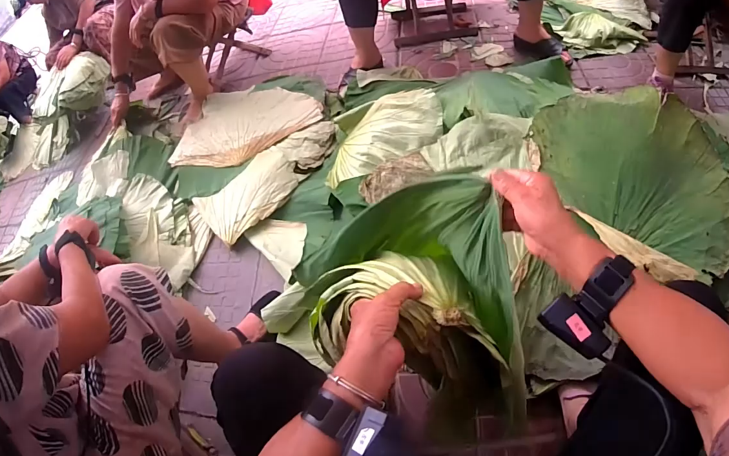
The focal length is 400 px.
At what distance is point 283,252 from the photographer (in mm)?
949

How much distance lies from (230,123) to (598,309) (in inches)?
47.25

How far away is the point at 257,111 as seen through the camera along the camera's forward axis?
1.217 metres

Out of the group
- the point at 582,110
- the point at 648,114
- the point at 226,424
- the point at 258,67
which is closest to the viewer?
the point at 226,424

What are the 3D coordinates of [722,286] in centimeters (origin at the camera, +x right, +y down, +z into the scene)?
(74.7, 15.5, 58.3)

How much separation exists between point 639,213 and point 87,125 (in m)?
2.164

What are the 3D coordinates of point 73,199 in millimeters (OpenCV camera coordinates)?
(-1176, -67, 1259)

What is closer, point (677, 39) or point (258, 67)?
point (677, 39)

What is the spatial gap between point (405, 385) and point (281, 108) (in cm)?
88.6

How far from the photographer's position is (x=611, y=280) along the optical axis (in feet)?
0.966

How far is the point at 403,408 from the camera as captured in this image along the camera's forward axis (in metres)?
0.711

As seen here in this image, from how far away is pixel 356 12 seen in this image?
3.329 feet

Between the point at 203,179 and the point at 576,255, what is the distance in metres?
1.078

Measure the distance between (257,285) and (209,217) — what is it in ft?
0.880

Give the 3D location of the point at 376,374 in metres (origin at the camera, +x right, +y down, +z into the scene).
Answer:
(0.007, 0.133, 0.344)

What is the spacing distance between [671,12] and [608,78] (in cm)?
35.8

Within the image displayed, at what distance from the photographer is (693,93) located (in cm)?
88.8

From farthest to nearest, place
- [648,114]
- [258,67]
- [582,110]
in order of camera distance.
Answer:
[258,67] > [582,110] > [648,114]

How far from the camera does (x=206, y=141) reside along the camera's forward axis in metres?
1.173

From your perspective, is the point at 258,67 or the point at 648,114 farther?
the point at 258,67

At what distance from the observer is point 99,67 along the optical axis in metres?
1.351

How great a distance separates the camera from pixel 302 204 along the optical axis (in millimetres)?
1006
